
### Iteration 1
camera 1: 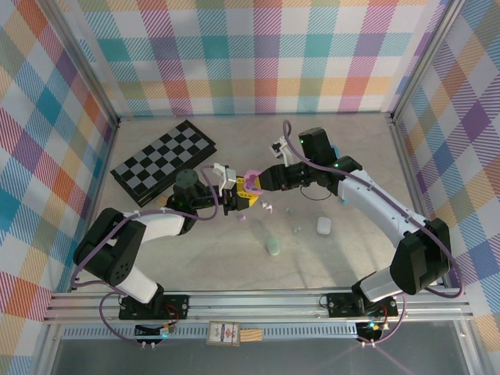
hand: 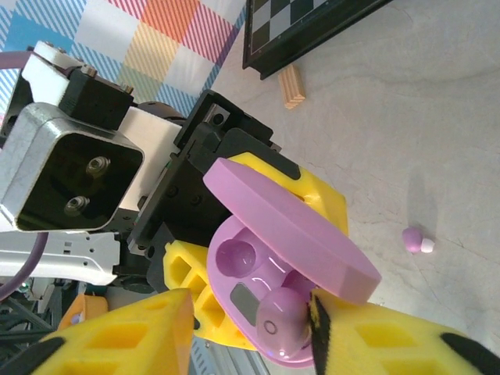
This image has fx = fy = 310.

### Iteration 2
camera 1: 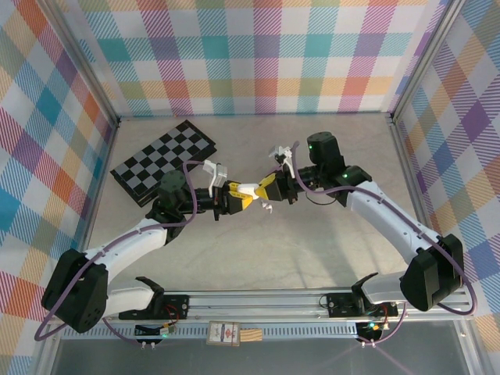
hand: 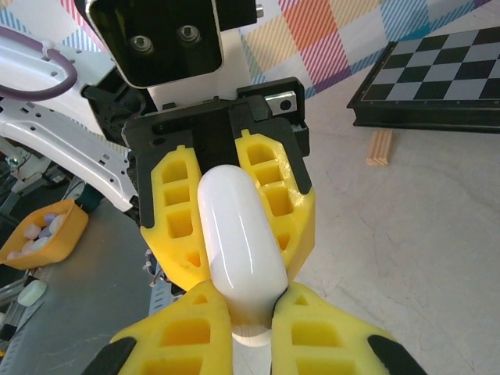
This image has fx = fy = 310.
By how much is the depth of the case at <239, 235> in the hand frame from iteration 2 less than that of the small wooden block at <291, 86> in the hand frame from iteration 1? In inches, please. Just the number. 13.6
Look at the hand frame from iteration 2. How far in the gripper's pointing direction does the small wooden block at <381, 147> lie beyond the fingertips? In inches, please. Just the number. 14.5
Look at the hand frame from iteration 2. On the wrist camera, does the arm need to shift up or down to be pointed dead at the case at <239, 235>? up
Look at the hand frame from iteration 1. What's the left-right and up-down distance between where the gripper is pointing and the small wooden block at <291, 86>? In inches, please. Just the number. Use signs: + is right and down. [2.4, -0.4]
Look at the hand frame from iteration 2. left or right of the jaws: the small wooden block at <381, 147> right
